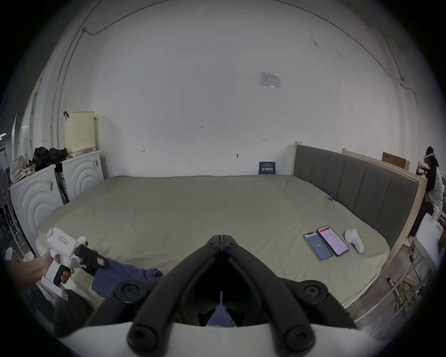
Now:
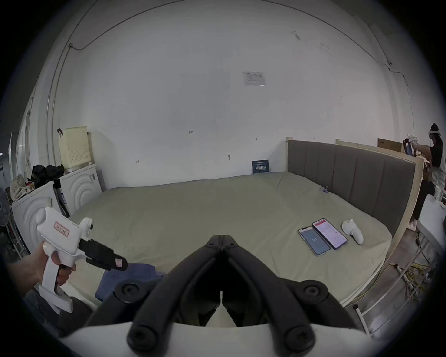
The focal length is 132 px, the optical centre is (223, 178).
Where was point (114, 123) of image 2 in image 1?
[122, 110]
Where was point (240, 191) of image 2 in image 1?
[246, 191]
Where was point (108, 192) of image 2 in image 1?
[110, 180]
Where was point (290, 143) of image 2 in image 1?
[298, 147]
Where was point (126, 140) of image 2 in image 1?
[134, 129]
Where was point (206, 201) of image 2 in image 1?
[212, 198]
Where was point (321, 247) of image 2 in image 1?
[325, 253]
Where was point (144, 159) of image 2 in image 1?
[150, 150]
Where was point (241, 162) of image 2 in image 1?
[248, 161]
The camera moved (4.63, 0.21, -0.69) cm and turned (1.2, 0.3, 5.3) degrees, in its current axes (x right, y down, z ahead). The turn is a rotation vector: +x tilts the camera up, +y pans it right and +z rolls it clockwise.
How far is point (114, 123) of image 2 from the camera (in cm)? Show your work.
Match in image 1: (122, 110)
Lens distortion: too large to triangulate
Depth by eye ≈ 105.7 cm
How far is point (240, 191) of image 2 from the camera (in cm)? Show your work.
Match in image 1: (246, 191)
Lens distortion: small
Without the rotation = (246, 191) rotated by (-1.2, -0.3, -5.3) degrees = (247, 192)
Parallax in x = 247 - 240 = 7 px, too small to triangulate
Depth by eye ≈ 88.2 cm
